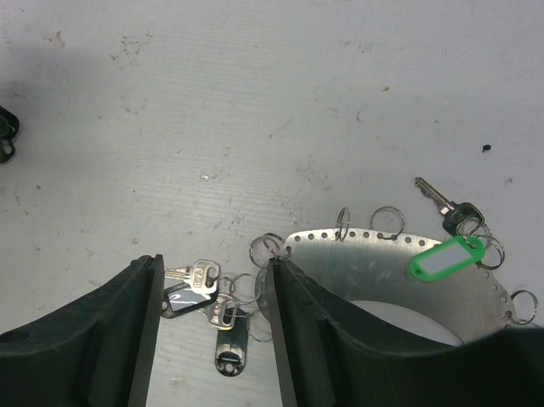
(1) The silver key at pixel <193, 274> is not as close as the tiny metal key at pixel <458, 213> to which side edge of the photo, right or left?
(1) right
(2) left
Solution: (1)
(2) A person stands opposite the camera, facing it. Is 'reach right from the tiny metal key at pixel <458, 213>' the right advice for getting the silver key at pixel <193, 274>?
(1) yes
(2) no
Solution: (1)
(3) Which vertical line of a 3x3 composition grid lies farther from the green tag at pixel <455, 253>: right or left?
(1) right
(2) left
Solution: (2)
